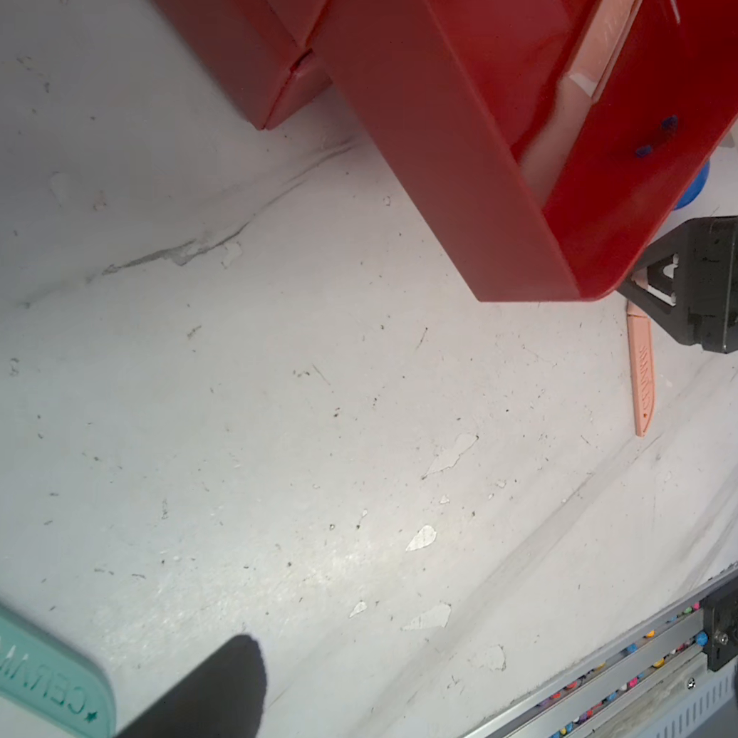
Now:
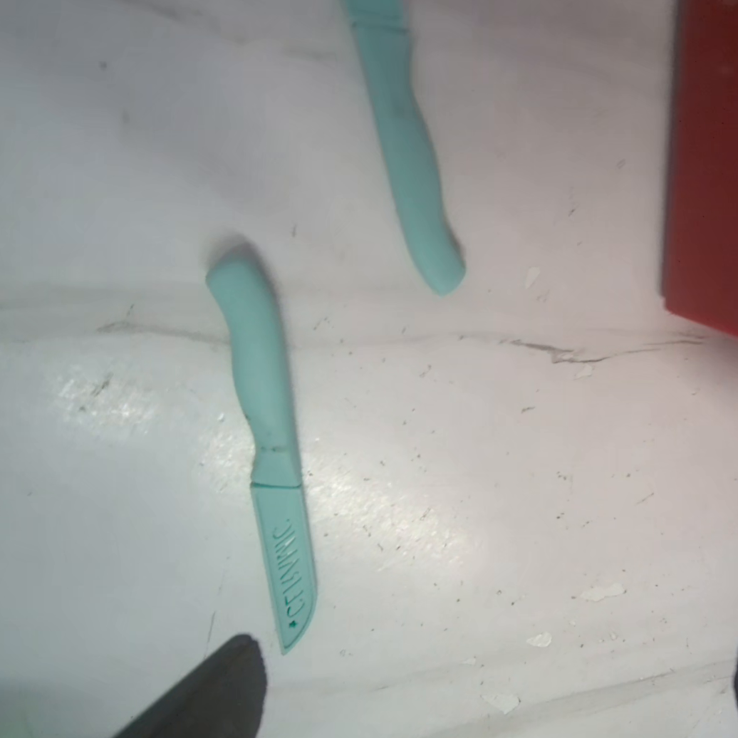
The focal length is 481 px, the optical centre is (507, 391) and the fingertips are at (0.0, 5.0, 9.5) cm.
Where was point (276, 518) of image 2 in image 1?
out of view
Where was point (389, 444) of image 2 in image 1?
[44, 469]
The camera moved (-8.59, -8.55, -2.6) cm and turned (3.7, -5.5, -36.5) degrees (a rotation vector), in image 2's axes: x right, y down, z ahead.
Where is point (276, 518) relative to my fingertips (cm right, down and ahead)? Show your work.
Match in image 1: out of view, so can't triangulate
Depth: about 20.4 cm
Right of the camera: about -9.8 cm
Down from the camera: about 5.0 cm
From the fingertips = (right, down, depth) - fingertips = (-9.8, 5.0, 20.4) - (0.0, 5.0, 9.5) = (-9.8, 0.0, 10.9) cm
Is that point where the fingertips would close? no
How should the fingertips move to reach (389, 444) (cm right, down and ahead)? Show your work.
Match in image 1: (44, 469)
Lens distortion: small
Without the rotation = (44, 469) rotated by (-3.7, 5.5, 36.5) degrees = (157, 238)
Shift in x = 157 - 389 = -232 px
Pixels from centre = 157 - 507 = -350 px
Depth = (focal length * move right - pixels from centre * move ahead) / shift = (481 * (-8.59) - (-350) * (-2.6)) / (-232) = (-4131.79 - 910) / (-232) = -5041.79 / (-232) = 21.7 cm
Right of the camera = (x - centre x) * depth / focal length = (389 - 507) * 21.7 / 481 = -5.3 cm
Down from the camera = (y - centre y) * depth / focal length = (444 - 391) * 21.7 / 481 = 2.4 cm
From the fingertips = (right, down, depth) - fingertips = (-5.3, 2.4, 21.7) - (0.0, 5.0, 9.5) = (-5.3, -2.6, 12.2) cm
Is that point where the fingertips would close? no
